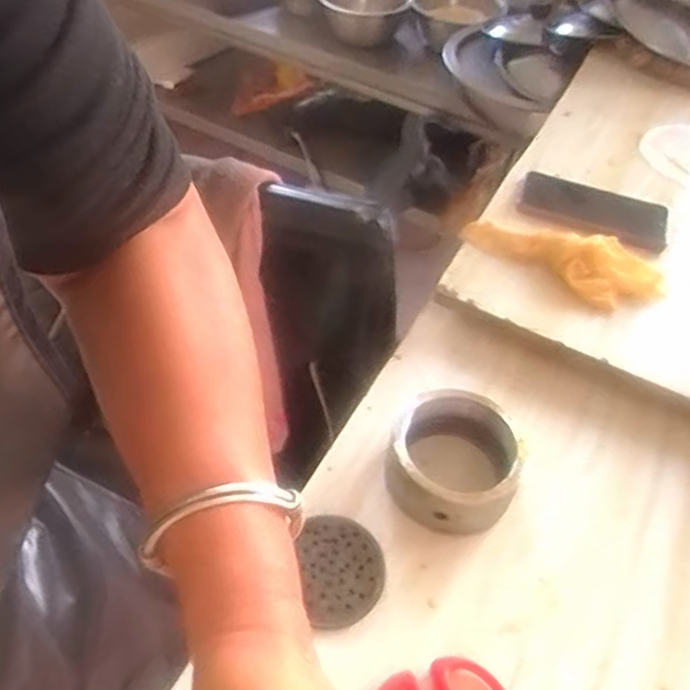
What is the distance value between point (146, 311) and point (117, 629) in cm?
33.7

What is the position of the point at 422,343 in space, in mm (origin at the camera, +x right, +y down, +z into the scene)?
(78, -1, 678)

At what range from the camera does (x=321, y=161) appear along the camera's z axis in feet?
6.39

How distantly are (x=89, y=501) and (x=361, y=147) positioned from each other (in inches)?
63.45

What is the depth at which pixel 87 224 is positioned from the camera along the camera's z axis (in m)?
0.29

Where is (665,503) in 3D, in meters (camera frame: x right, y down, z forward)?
(0.264, 0.131, 0.557)

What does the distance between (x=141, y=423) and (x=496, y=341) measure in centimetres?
44.9

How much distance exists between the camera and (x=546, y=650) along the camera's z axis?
0.46 meters

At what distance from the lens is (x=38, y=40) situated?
233 mm

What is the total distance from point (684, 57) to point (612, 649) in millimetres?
982

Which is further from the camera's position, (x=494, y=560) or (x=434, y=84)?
(x=434, y=84)

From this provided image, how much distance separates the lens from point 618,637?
0.47m

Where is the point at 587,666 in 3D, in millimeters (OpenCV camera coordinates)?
(166, 220, 463)

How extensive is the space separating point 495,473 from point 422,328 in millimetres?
174

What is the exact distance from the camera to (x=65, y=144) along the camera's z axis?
25.0 cm

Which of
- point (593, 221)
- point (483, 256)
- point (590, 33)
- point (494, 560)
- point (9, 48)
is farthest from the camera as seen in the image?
point (590, 33)

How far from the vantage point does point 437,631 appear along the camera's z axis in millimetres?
470

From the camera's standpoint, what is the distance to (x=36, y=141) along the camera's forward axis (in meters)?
0.24

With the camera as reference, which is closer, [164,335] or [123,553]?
[164,335]

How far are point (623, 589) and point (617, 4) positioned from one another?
39.82 inches

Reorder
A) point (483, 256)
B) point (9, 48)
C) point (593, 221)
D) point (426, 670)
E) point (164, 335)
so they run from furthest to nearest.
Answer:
point (593, 221) > point (483, 256) > point (426, 670) > point (164, 335) > point (9, 48)

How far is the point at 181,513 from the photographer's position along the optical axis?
0.28 metres
